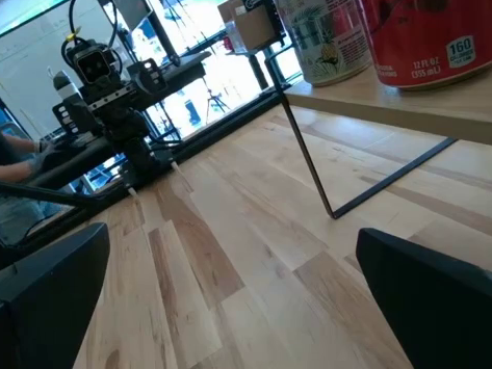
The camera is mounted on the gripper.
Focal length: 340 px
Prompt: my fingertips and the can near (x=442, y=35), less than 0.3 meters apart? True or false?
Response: True

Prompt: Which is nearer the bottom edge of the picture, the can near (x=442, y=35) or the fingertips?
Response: The fingertips

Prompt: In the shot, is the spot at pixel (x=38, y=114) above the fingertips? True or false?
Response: True

